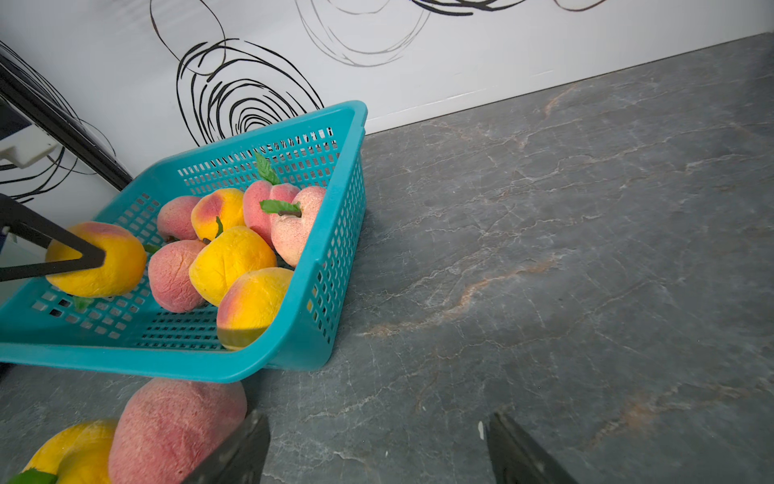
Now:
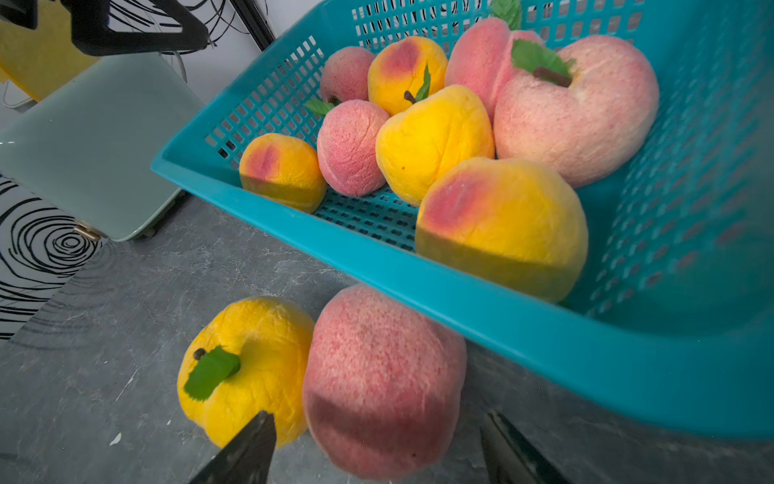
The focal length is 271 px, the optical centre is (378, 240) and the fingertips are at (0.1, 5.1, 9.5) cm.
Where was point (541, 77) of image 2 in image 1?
[285, 214]
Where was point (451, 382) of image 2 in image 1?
[207, 418]
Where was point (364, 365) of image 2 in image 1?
[142, 426]
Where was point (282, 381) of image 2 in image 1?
[98, 468]
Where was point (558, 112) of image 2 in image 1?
[294, 232]
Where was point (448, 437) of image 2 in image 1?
[210, 451]
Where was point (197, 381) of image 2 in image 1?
out of view
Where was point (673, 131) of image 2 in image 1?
[343, 230]
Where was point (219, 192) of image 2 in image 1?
[46, 353]
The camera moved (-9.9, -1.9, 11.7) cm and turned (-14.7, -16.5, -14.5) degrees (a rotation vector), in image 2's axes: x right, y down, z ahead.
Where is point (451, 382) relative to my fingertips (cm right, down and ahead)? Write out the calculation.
Same point in image 1: (207, 418)
Lens distortion: small
Corrected for the turn = (207, 418) rotated by (14.7, 16.5, 14.5) degrees = (290, 288)
Shift in x = 290 - 451 = -161 px
Pixels from centre = 290 - 378 = -88 px
Depth = (focal length · move right - pixels from centre · move ahead) / shift = (271 · (-9.9) - (-88) · 11.7) / (-161) = (-2682.9 - (-1029.6)) / (-161) = -1653.3 / (-161) = 10.3 cm
Right of the camera ≈ 2.8 cm
Down from the camera ≈ 5.0 cm
From the fingertips = (right, down, depth) - fingertips = (2.8, 5.0, 10.3) - (0.1, 5.1, 9.5) = (2.7, -0.1, 0.8) cm
Between the fingers? maybe
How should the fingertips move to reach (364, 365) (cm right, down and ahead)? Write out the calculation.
Same point in image 1: (142, 426)
Lens distortion: small
Corrected for the turn = (142, 426) rotated by (14.7, 16.5, 14.5) degrees = (248, 278)
Shift in x = 248 - 364 = -116 px
Pixels from centre = 248 - 378 = -130 px
Depth = (focal length · move right - pixels from centre · move ahead) / shift = (271 · (-9.9) - (-130) · 11.7) / (-116) = (-2682.9 - (-1521)) / (-116) = -1161.9 / (-116) = 10.0 cm
Right of the camera ≈ -0.5 cm
Down from the camera ≈ 4.3 cm
From the fingertips = (right, down, depth) - fingertips = (-0.5, 4.3, 10.0) - (0.1, 5.1, 9.5) = (-0.6, -0.8, 0.5) cm
Between the fingers? maybe
